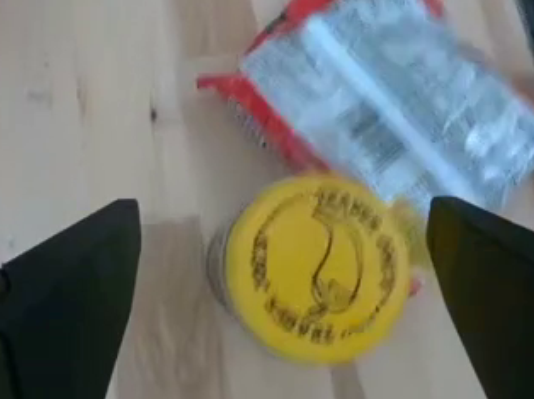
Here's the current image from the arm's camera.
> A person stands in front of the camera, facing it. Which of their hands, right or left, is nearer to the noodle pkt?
left
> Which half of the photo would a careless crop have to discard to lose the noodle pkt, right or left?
right
